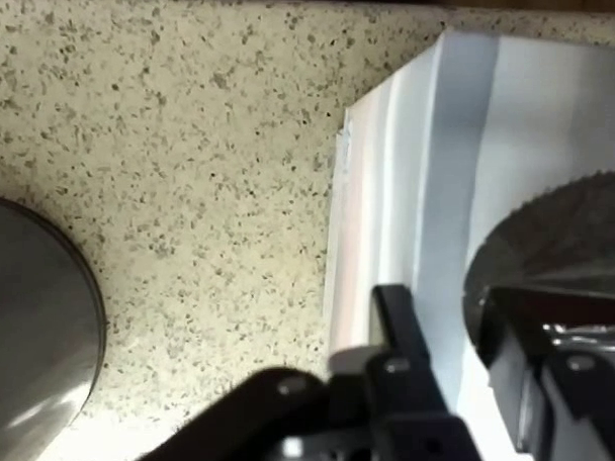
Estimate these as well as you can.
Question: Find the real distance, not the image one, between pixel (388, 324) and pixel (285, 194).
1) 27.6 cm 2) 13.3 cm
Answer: 1)

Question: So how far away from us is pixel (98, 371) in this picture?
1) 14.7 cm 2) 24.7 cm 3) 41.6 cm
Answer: 3)

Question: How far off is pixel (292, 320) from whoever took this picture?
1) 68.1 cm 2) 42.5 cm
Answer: 2)

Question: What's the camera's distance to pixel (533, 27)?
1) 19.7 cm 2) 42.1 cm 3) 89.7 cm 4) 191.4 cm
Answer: 2)

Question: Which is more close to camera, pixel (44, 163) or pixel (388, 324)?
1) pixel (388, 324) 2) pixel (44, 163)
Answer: 1)

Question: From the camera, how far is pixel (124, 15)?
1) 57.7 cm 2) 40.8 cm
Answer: 2)

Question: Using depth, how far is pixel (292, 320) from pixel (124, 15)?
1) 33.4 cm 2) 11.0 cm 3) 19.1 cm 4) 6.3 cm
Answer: 3)

